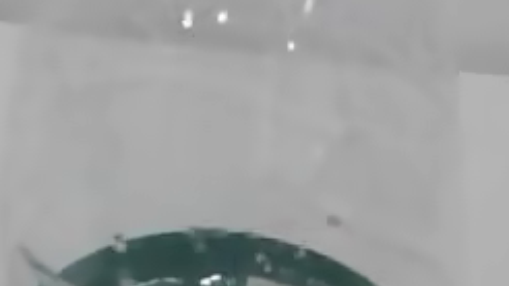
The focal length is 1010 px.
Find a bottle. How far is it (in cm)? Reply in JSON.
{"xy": [228, 170], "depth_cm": 33.4}
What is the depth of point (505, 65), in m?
0.419
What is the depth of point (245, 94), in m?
0.377
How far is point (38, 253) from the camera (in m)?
0.295
